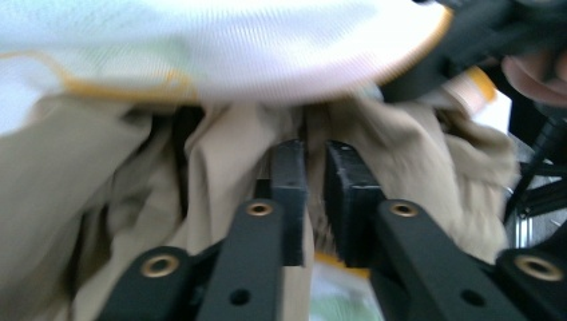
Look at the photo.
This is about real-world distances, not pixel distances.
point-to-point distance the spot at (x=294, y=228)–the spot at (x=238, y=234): 2.2 cm
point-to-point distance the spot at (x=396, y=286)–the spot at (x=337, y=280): 12.4 cm
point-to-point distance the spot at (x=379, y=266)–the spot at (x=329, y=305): 11.6 cm
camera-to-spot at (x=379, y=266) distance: 7.4 cm
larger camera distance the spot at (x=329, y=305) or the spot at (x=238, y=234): the spot at (x=329, y=305)
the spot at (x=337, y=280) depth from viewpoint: 18.0 cm
